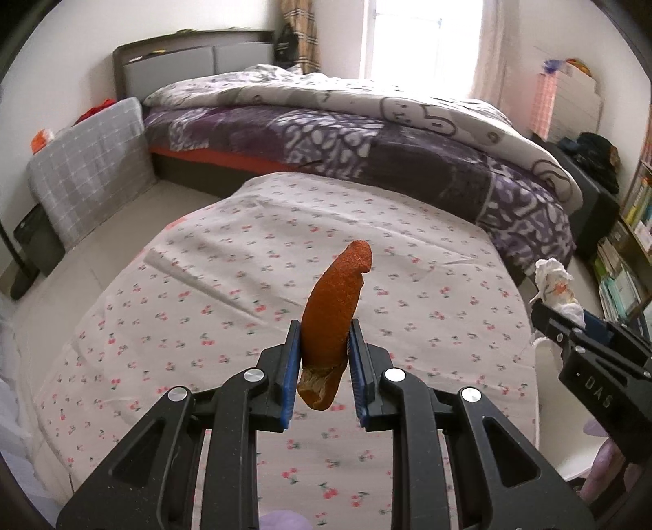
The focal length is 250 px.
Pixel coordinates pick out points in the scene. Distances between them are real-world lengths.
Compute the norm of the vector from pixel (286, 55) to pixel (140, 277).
93.8 inches
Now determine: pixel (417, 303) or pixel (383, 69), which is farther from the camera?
pixel (383, 69)
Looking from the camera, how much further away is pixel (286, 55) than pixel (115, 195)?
31.7 inches
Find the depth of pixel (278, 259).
13.4 inches
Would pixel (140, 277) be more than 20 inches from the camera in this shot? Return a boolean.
false
